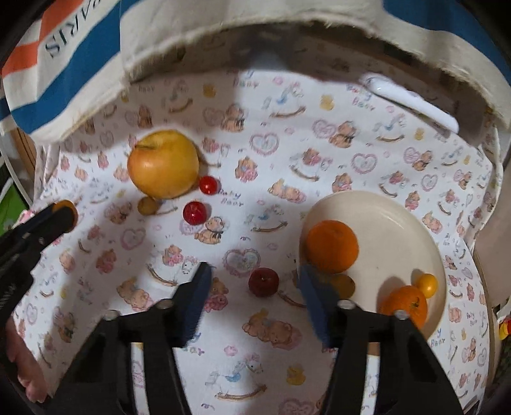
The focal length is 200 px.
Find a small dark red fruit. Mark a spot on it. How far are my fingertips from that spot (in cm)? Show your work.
Where the fingertips would meet: at (257, 269), depth: about 12.9 cm
Small dark red fruit: at (263, 282), depth: about 15.6 cm
Ahead = object depth - fingertip depth = 15.6 - 12.9 = 2.7 cm
Right of the fingertips: about 0.6 cm
Down from the fingertips: about 2.0 cm
Total distance = sqrt(ahead^2 + right^2 + down^2) = sqrt(2.7^2 + 0.6^2 + 2.0^2) = 3.4 cm
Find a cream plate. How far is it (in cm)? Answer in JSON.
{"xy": [398, 250], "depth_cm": 18.9}
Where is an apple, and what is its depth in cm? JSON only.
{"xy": [163, 160], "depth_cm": 18.9}
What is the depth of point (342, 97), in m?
0.169
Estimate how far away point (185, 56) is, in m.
0.231
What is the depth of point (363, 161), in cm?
22.1
